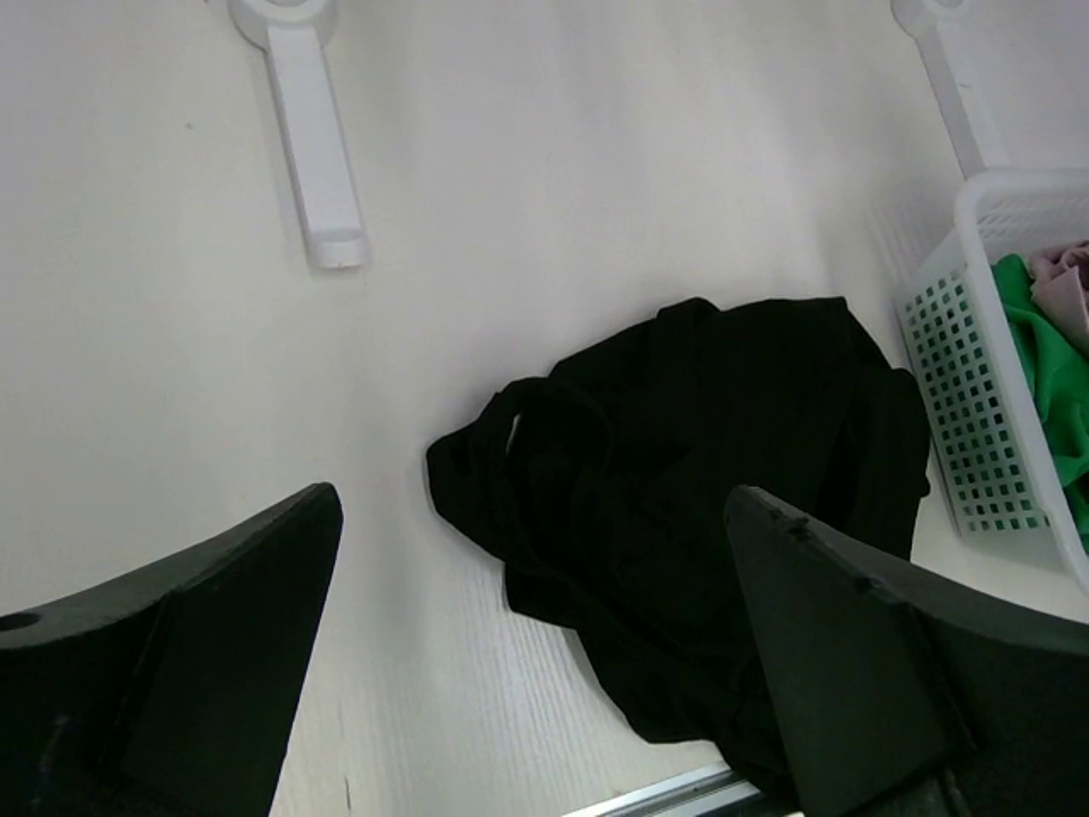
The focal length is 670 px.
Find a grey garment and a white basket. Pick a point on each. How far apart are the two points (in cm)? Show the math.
Grey garment: at (1060, 268), depth ≈ 43.8 cm
White basket: at (1004, 489), depth ≈ 40.3 cm
Gap across the image ≈ 15.6 cm
Depth gap = 43.8 − 40.3 = 3.5 cm
Straight-line distance = √(gap across the image² + depth gap²) = √(15.6² + 3.5²) = 16.0 cm
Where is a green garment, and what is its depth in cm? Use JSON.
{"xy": [1057, 370], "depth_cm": 38.7}
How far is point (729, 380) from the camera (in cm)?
39.8
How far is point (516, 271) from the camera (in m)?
0.42
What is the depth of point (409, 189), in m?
0.41
